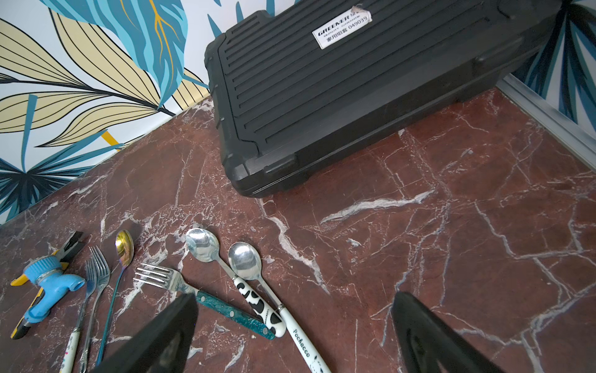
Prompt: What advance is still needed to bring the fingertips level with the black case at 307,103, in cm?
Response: To be level with the black case at 307,103, the gripper must still advance 18.7 cm.

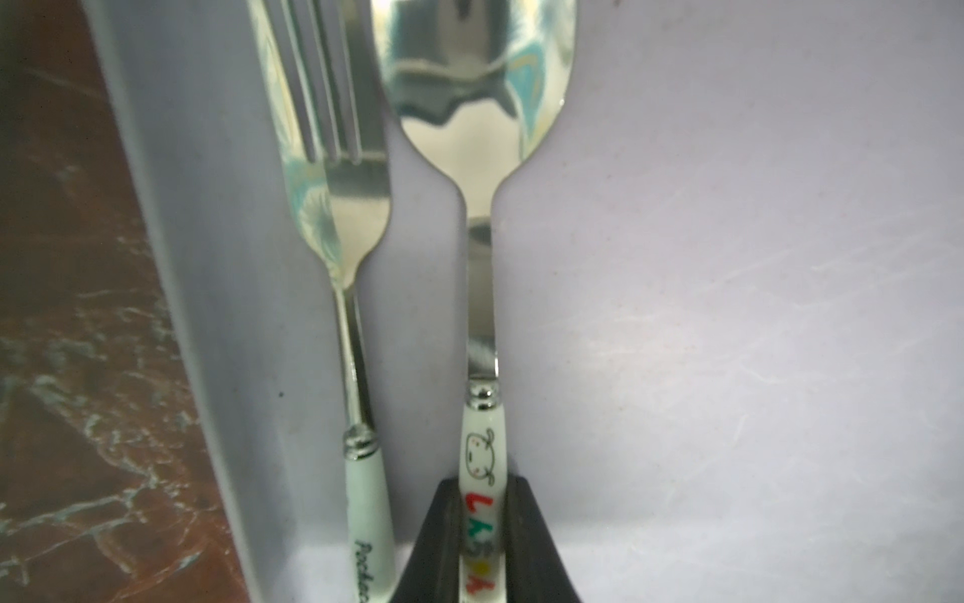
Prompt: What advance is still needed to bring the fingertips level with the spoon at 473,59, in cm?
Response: To be level with the spoon at 473,59, the gripper must still advance 1.9 cm.

